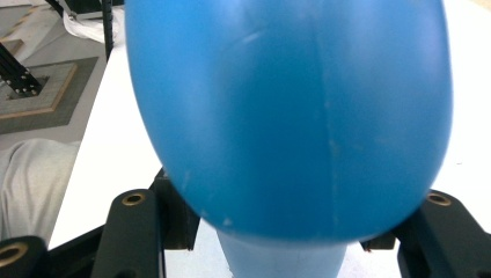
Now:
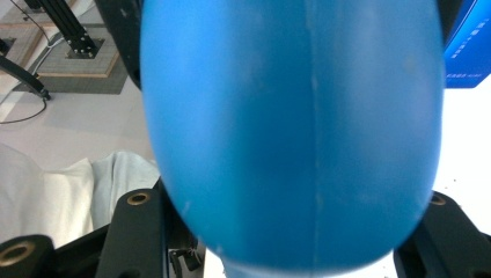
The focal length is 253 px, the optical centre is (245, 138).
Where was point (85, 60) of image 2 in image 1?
[28, 98]
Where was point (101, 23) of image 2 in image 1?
[47, 63]
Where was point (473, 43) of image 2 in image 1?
out of view
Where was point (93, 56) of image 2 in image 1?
[37, 93]
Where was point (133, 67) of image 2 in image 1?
moved
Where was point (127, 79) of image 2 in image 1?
[76, 109]
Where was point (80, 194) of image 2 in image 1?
out of view
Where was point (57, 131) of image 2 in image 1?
out of view
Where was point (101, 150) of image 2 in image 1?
hidden
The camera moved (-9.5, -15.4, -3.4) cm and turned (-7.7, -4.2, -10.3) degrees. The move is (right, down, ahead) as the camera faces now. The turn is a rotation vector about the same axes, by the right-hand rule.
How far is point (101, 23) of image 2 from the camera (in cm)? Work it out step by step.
Match in image 1: (47, 63)
Lens distortion: small
Corrected for the turn = (47, 63) rotated by (7.7, 4.2, 10.3) degrees = (84, -4)
Shift in y = -4 - 23 = -27 px
Pixels from centre = -4 - 138 = -142 px
Depth = (focal length * move down - pixels from centre * move ahead) / shift = (253 * (-15.4) - (-142) * (-3.4)) / (-27) = (-3896.2 - 482.8) / (-27) = -4379 / (-27) = 162.2 cm
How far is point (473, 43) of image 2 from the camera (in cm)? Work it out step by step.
Match in image 1: out of view, so can't triangulate
Depth by eye ~ 31.4 cm
